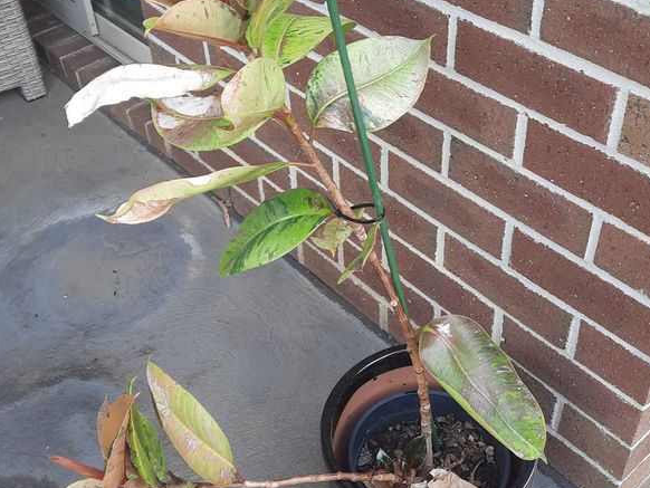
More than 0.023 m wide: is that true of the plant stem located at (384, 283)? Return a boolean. False
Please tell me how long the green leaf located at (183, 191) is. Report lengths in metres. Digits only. 0.20
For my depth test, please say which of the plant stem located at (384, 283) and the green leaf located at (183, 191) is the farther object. plant stem
